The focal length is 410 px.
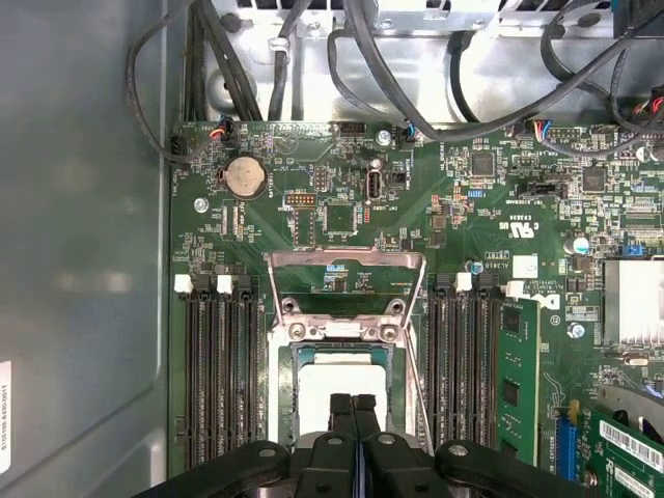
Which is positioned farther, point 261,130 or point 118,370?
point 261,130

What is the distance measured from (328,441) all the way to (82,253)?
0.345 feet

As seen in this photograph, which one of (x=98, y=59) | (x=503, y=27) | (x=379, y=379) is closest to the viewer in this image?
(x=98, y=59)

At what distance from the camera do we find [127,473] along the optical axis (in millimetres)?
177

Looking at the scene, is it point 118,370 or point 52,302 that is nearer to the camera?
point 52,302

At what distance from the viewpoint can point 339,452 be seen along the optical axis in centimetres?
10.5

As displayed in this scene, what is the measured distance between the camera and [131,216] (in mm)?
178

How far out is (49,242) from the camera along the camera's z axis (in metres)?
0.125

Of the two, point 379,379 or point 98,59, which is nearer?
point 98,59

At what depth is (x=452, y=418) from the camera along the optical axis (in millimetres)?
209

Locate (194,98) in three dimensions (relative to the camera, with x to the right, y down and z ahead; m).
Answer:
(-0.075, -0.087, 0.229)

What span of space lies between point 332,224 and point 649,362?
17.9 centimetres

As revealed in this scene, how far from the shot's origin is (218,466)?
10.0 cm

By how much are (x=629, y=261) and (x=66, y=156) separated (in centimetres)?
24.9

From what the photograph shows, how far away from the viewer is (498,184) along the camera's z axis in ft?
0.699

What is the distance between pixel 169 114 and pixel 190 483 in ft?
0.591

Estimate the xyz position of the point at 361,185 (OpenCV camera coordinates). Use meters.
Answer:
(0.017, -0.035, 0.214)

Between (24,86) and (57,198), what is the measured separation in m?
0.033

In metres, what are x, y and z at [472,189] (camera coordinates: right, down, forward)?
(0.074, -0.033, 0.213)

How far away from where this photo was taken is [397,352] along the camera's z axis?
211 mm

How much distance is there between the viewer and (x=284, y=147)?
0.214 metres

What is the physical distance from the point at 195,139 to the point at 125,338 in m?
0.106

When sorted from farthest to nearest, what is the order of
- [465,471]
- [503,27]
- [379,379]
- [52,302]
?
1. [503,27]
2. [379,379]
3. [52,302]
4. [465,471]
